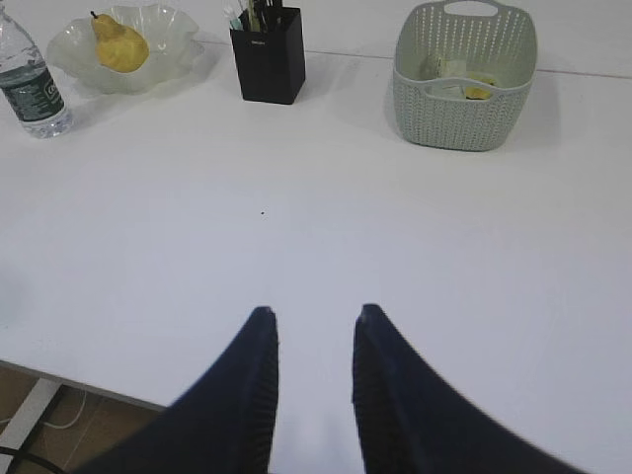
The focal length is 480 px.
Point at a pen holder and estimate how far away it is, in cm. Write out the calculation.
Position in the image: (269, 58)
Edges: (235, 60), (303, 54)
Span in pixels = √((303 - 235)² + (60 - 54)²) = 68 px
True span ≈ 9.2 cm
Distance = focal length × true span / span in pixels = 480 × 9.2 / 68 = 64.9 cm
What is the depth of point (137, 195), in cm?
54.6
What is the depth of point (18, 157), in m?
0.61
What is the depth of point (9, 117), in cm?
67.7
